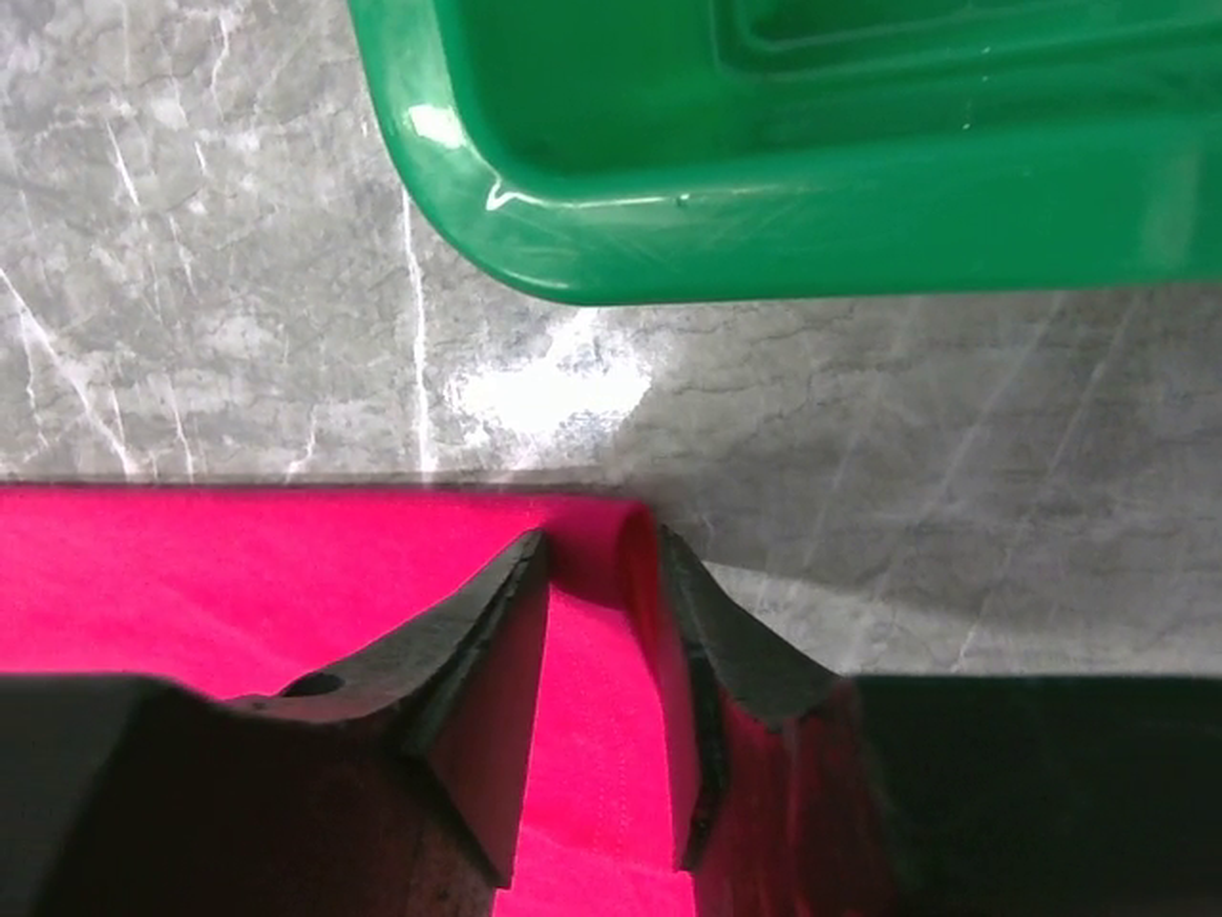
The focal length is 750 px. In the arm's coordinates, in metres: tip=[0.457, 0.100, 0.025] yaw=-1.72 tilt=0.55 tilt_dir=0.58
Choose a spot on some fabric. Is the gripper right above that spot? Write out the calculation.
Fabric: at (231, 593)
Going straight down, the gripper lands at: (605, 538)
Gap right in the picture ≈ -0.119 m
Gap up in the picture ≈ -0.049 m
Picture right, in the arm's axes = (cos(yaw), sin(yaw)) = (cos(-1.72), sin(-1.72)) = (-0.149, -0.989)
Picture up, in the arm's axes = (-sin(yaw), cos(yaw)) = (0.989, -0.149)
Move = gap right × picture right + gap up × picture up = -0.119 × (-0.149, -0.989) + (-0.049) × (0.989, -0.149) = (-0.031, 0.125) m
Goal = tip + move = (0.457, 0.100) + (-0.031, 0.125) = (0.426, 0.225) m
Distance to move = √((-0.031)² + 0.125²) = 0.129 m
Lined up (within 0.02 m)? 0.129 ≥ 0.02, so no
